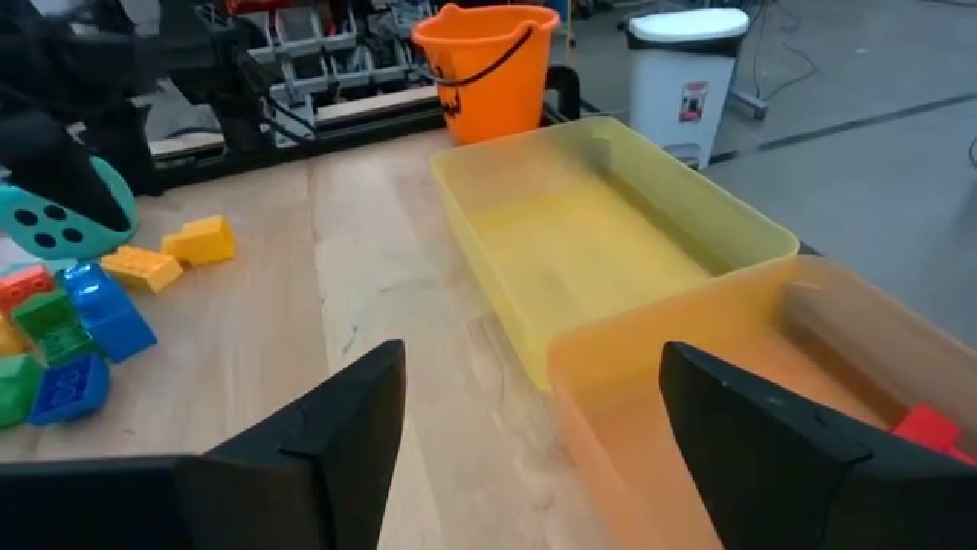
1. Camera directions only: what left/right, up/down and forward/back move takes the orange tray seen at <791, 318> to the yellow brick seen at <144, 269>? Measure in centimeters.
49.0 centimetres left; 3.3 centimetres up; 11.2 centimetres forward
2. The yellow brick seen at <144, 269> remains still. In the picture, must the blue brick seen at <72, 390> travel down or up to get to it?
Up
3. Which horizontal direction in the frame leads the blue brick seen at <72, 390> to the orange tray seen at <791, 318>?
Right
